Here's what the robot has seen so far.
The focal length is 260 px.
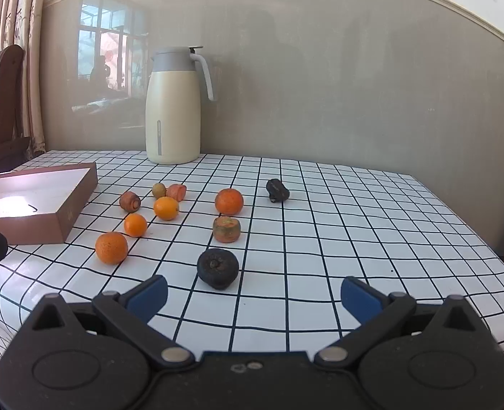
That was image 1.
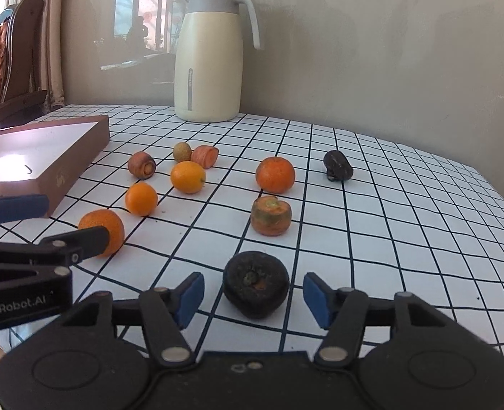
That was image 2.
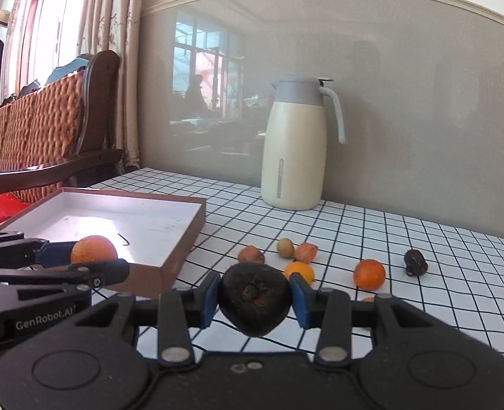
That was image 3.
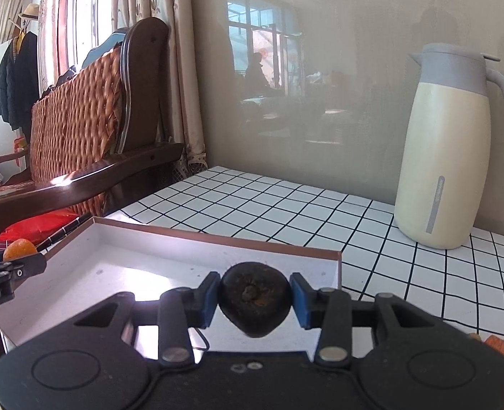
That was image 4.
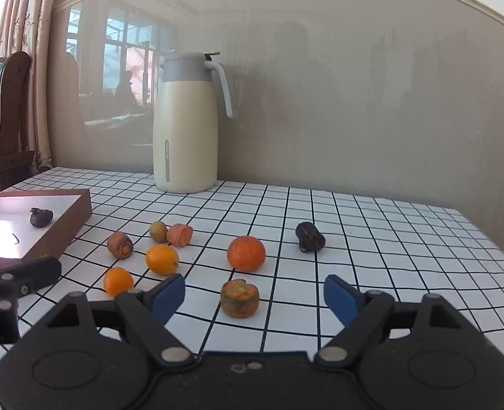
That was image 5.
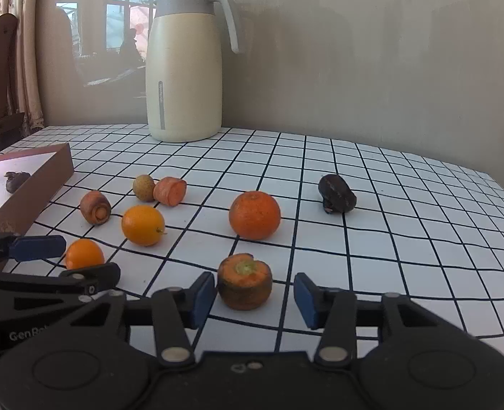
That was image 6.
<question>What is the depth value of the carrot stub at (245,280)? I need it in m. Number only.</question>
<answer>0.147</answer>
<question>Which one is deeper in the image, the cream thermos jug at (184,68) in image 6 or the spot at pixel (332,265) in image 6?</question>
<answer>cream thermos jug at (184,68) in image 6</answer>
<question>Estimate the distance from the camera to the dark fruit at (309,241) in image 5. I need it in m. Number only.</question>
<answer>0.319</answer>
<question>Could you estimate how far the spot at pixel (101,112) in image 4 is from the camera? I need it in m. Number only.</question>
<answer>0.578</answer>
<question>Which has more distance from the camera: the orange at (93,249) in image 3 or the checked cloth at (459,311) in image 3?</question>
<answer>checked cloth</answer>
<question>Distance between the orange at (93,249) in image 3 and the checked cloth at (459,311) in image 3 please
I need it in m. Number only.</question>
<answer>0.407</answer>
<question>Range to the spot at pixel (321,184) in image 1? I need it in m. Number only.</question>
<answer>0.536</answer>
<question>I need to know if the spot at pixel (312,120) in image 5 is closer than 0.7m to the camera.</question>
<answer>yes</answer>
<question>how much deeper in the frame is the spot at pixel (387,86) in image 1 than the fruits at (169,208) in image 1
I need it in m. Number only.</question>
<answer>0.229</answer>
